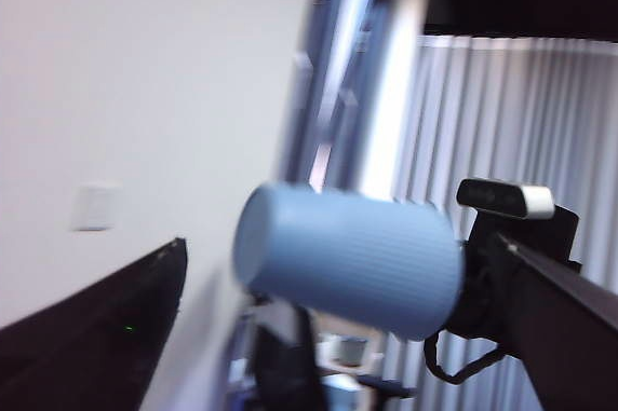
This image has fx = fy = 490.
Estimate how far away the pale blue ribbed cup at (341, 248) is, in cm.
27.0
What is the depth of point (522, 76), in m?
3.437
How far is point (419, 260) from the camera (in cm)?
25.5
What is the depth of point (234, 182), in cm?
142.8
